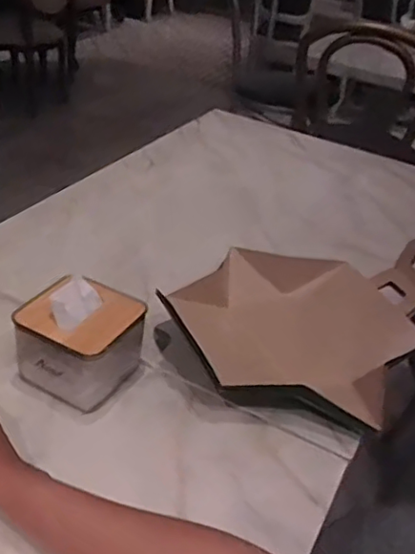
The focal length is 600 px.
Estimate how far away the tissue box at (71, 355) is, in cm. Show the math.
Edges: (84, 277), (84, 412)
True size: about 14.9 cm
Size in the image = 412 - 277 = 135 px
Depth = focal length * true size / size in the image = 600 * 14.9 / 135 = 66.2 cm
